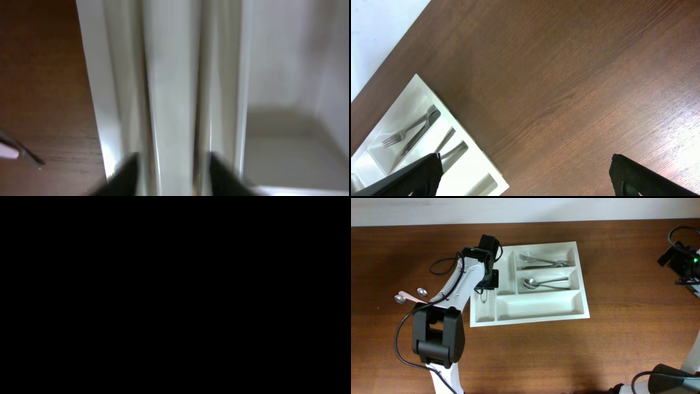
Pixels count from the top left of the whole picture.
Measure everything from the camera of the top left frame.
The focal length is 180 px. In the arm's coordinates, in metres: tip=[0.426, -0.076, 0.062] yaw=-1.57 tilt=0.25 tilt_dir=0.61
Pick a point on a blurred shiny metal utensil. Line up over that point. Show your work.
Blurred shiny metal utensil: at (9, 151)
Going straight down, the gripper lands at: (185, 118)
Offset right in the picture ≈ -0.197 m
Offset up in the picture ≈ -0.052 m
Picture right, in the arm's axes = (cos(yaw), sin(yaw)) = (cos(-1.57), sin(-1.57)) = (0.001, -1.000)
Picture up, in the arm's axes = (-sin(yaw), cos(yaw)) = (1.000, 0.001)
Move = offset right × picture right + offset up × picture up = -0.197 × (0.001, -1.000) + (-0.052) × (1.000, 0.001) = (-0.052, 0.197) m
Target = tip + move = (0.426, -0.076) + (-0.052, 0.197) = (0.374, 0.121) m
Length of the move = √((-0.052)² + 0.197²) = 0.204 m
Already lined up (within 0.02 m)? 0.204 ≥ 0.02, so no
